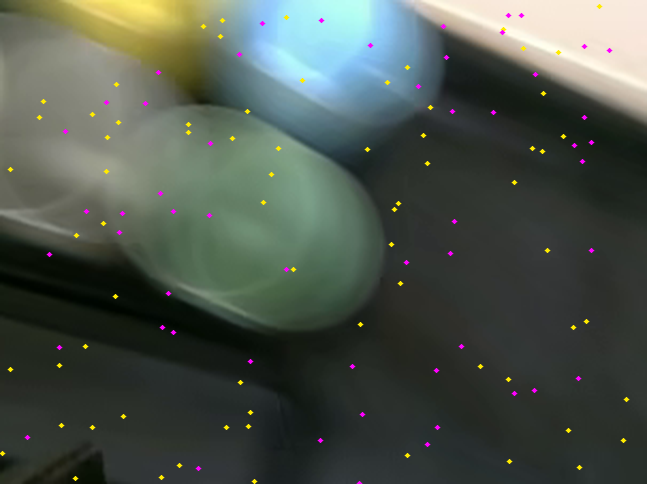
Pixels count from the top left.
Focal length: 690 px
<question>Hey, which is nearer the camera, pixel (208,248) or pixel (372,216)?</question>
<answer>pixel (208,248)</answer>
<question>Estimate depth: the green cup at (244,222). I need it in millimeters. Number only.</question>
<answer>332</answer>
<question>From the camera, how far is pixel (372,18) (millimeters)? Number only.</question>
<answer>328</answer>
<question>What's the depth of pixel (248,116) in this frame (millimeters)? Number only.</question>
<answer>333</answer>
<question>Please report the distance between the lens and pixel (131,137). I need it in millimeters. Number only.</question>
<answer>330</answer>
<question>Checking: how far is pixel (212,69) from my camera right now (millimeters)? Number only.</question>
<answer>328</answer>
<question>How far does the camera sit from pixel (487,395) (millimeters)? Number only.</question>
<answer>370</answer>
